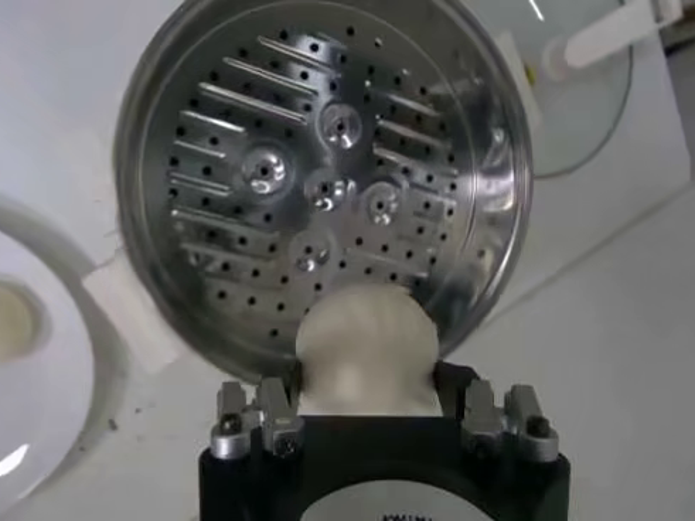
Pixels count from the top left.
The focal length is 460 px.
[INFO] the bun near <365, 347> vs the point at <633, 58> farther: The point at <633, 58>
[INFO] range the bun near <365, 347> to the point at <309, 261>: 18.3 cm
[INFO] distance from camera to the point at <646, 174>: 66.6 cm
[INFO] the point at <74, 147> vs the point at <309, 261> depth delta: 6.1 cm
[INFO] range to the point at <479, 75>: 35.7 cm
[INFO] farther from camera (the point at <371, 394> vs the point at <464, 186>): The point at <464, 186>
